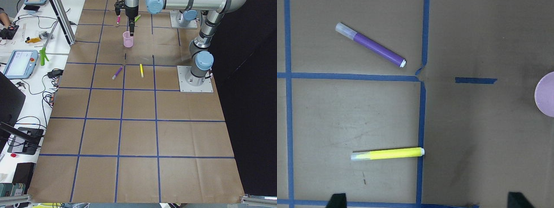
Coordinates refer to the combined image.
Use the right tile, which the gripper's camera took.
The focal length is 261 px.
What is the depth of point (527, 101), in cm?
46.8
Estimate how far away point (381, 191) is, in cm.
49.1
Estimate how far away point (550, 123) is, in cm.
47.2
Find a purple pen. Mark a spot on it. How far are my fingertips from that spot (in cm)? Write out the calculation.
Where the fingertips would meet: at (428, 195), depth ~ 16.0 cm
Purple pen: at (370, 45), depth ~ 45.0 cm
Forward = object depth - fingertip depth = 45.0 - 16.0 = 29.0 cm
Right of the fingertips ~ -7.8 cm
Down from the fingertips ~ -15.2 cm
Distance = sqrt(forward**2 + right**2 + down**2) = sqrt(29.0**2 + (-7.8)**2 + (-15.2)**2) = 33.7 cm
